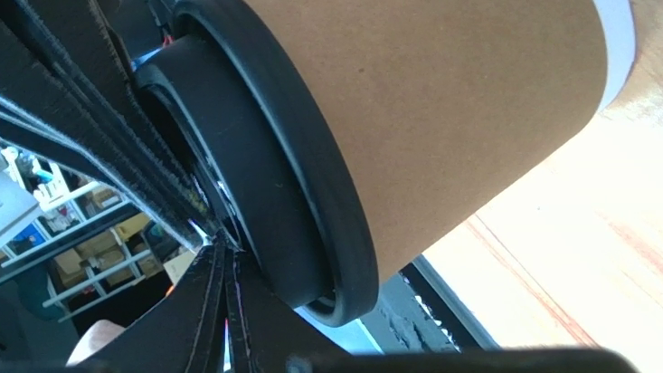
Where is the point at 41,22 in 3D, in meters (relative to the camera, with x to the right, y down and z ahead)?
(-0.065, -0.037, 0.123)

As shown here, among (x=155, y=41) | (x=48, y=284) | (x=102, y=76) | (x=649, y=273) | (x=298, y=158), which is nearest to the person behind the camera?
(x=298, y=158)

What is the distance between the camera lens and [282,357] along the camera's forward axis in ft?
0.25

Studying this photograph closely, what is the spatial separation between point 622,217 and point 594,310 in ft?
0.16

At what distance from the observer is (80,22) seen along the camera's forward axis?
0.420 feet

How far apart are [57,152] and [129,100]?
4.8cm

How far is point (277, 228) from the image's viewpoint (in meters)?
0.12

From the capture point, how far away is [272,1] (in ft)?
0.41

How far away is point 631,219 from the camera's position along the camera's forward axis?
0.606 feet

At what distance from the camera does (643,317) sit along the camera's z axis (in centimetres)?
20.1

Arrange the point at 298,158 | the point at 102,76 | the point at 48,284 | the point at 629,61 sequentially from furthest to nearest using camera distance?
the point at 48,284, the point at 629,61, the point at 102,76, the point at 298,158

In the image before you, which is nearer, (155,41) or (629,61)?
(629,61)

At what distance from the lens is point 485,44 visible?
0.13m

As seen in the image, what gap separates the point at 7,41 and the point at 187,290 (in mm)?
71

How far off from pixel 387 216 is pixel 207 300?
0.141 ft

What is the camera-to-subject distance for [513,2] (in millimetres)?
138

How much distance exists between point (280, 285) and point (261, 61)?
0.04 metres

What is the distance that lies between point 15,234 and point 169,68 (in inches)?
42.71

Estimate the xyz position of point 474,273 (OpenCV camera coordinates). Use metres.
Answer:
(0.064, 0.040, 0.284)

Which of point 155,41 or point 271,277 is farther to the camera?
point 155,41

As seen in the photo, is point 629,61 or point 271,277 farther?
point 629,61

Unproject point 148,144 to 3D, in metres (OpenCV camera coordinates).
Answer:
(-0.046, -0.011, 0.142)

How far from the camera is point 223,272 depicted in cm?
12.4
